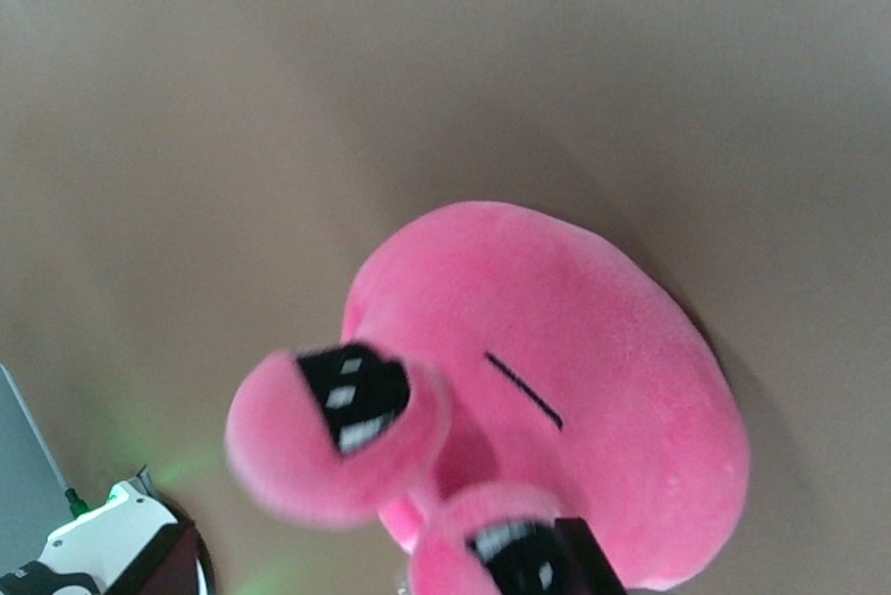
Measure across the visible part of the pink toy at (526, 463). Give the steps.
Physical size ≈ 16.6 cm
Opposite edges: (354, 286), (646, 586)
Apparent size = √((646 - 354)² + (586 - 286)²) = 419 px
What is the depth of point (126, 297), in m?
0.57
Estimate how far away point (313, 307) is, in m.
0.43
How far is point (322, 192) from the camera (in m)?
0.40
